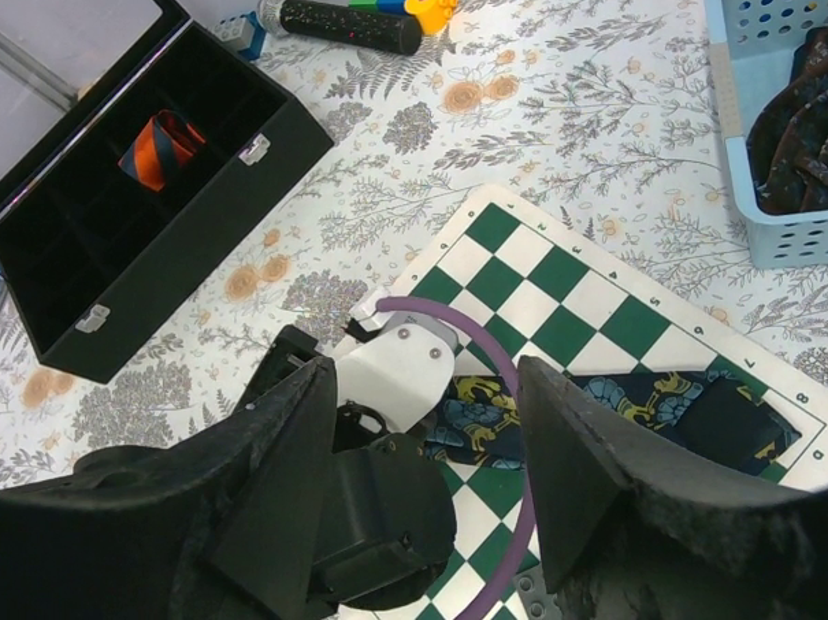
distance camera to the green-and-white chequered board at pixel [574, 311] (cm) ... 45
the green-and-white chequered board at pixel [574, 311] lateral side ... right
